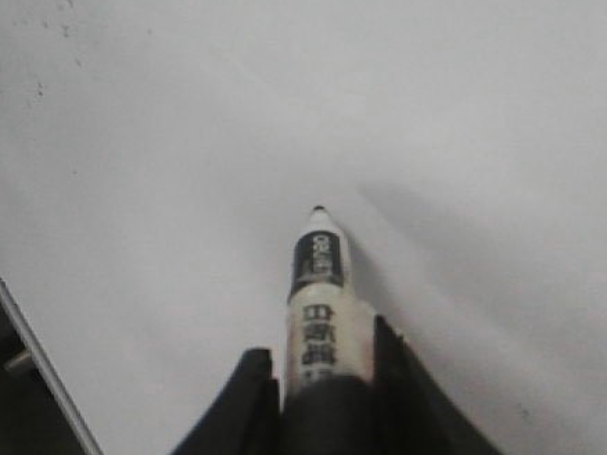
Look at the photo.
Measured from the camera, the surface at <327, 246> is 16.7 cm away.
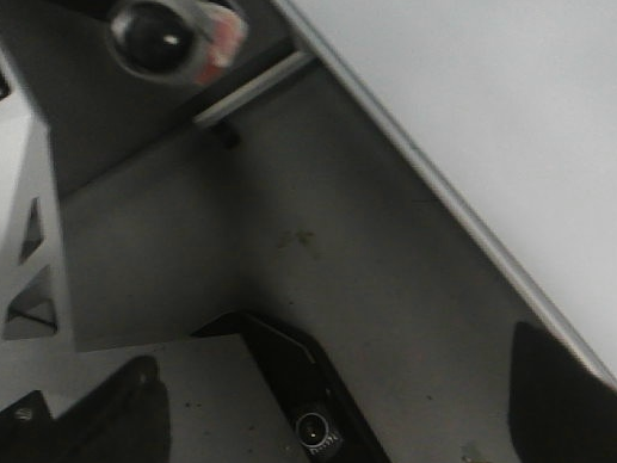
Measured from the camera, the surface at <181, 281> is 123.1 cm away.
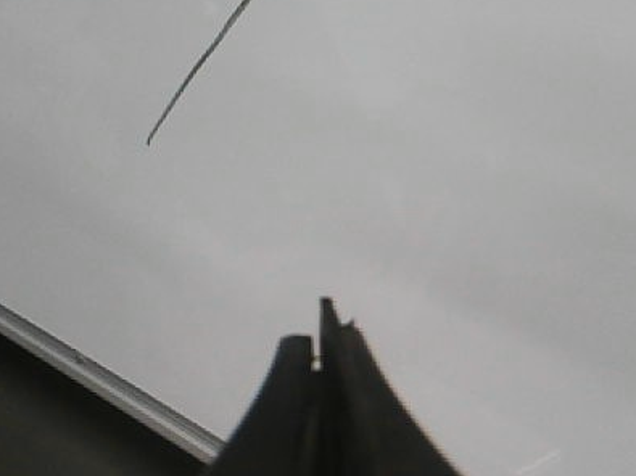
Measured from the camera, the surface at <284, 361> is 10.4 cm away.
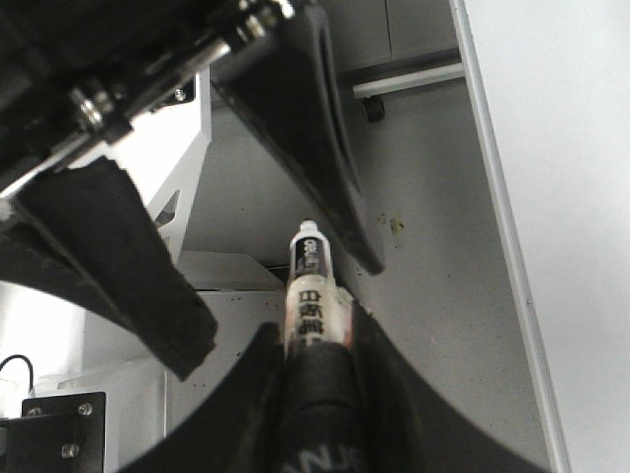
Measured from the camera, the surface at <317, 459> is 6.8 cm away.
